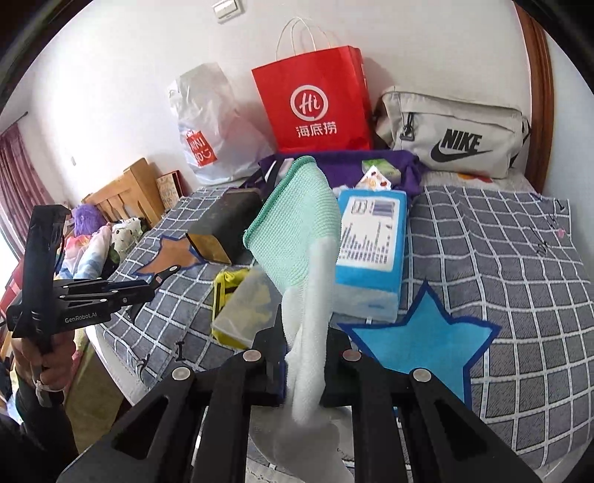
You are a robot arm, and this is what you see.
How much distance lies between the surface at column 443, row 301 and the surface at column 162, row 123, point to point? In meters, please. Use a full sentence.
The 3D distance between the surface at column 443, row 301 and the surface at column 162, row 123 comes to 1.035 meters.
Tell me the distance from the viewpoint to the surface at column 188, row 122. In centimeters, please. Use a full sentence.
Along the camera's viewing axis, the surface at column 188, row 122 is 43.7 centimeters out.
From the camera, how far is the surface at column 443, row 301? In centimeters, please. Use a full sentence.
Seen from the camera, the surface at column 443, row 301 lies at a depth of 20.7 centimeters.
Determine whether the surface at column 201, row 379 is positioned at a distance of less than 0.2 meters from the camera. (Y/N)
Y
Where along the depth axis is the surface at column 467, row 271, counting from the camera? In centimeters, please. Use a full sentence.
Along the camera's viewing axis, the surface at column 467, row 271 is 21.5 centimeters out.
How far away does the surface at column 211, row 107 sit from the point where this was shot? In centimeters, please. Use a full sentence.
Seen from the camera, the surface at column 211, row 107 lies at a depth of 41.5 centimeters.
